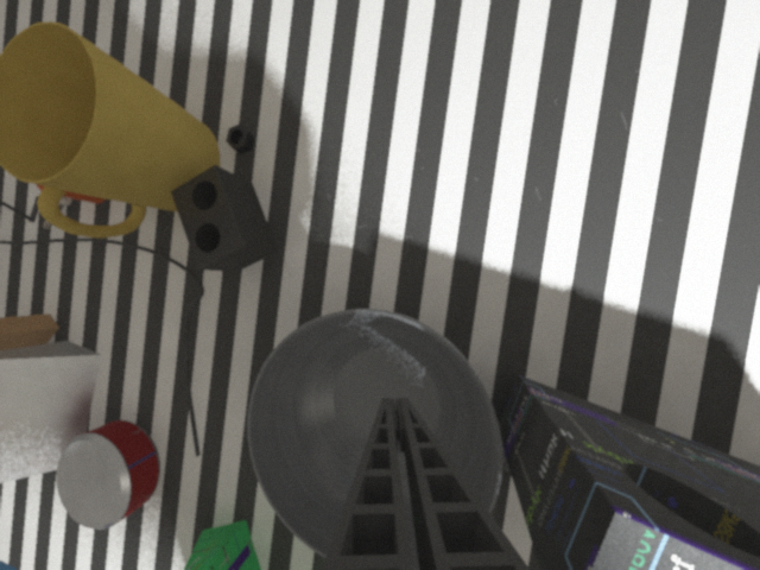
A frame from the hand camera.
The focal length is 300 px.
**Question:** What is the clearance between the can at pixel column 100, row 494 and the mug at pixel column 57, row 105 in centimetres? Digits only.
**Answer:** 17.4

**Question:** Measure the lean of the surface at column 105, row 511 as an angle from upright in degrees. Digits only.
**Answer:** 90

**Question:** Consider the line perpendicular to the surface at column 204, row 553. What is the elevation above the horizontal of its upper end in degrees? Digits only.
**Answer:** 0

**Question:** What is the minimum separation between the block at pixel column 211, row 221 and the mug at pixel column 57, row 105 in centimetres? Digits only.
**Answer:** 0.7

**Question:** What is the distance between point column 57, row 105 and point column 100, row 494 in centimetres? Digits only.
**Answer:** 31.8

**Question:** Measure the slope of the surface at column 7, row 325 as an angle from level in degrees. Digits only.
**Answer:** 90

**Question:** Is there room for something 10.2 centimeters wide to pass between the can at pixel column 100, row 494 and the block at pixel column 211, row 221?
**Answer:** Yes.

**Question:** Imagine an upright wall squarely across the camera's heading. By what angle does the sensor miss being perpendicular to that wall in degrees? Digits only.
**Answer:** 14

